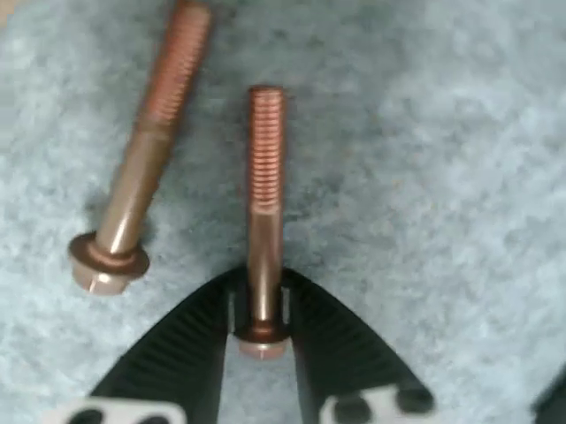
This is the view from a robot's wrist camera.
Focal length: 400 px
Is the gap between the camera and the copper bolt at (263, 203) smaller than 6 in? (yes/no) Yes.
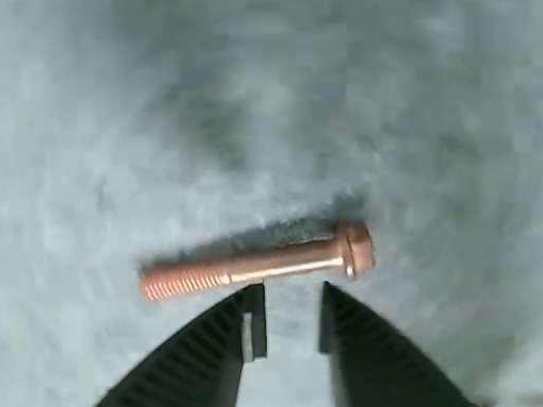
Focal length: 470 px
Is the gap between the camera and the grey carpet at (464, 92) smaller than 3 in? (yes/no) No.
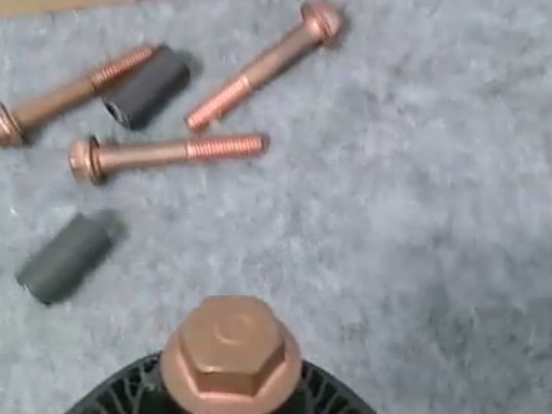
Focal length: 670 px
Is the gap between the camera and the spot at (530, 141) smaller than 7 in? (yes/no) No.
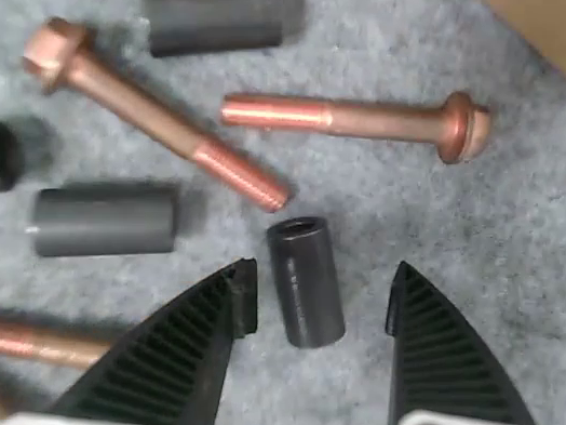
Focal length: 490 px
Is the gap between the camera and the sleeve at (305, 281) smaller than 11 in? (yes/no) Yes.
